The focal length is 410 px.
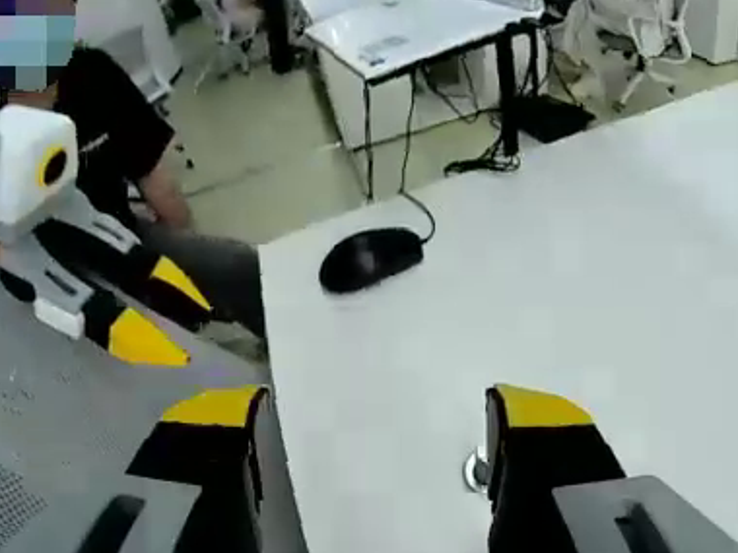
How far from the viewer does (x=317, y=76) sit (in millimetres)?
3128

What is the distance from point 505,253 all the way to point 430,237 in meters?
0.088

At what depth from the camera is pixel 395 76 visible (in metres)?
0.424

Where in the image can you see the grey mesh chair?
[4,466]

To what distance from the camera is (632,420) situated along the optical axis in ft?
0.873

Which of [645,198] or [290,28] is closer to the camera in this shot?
[645,198]

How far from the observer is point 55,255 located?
19.9 centimetres

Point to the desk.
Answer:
(723,272)

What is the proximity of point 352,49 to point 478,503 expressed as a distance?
533mm

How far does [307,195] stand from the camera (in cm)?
198.3

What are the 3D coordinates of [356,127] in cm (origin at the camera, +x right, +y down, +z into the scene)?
(-6.6, -79.5, 209.3)

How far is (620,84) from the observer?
195.5 cm

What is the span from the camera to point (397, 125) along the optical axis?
2.086m

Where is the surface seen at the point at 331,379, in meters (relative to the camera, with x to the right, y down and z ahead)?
(-0.034, 0.094, 0.366)

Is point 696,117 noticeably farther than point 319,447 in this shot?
Yes

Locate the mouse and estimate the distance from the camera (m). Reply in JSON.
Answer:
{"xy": [369, 259], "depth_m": 0.422}

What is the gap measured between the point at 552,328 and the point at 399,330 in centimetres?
14.2

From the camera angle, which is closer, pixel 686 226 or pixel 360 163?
pixel 686 226

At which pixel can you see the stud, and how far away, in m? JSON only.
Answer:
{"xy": [474, 472], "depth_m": 0.279}

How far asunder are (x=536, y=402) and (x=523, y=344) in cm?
26.7

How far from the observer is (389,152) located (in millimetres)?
2051
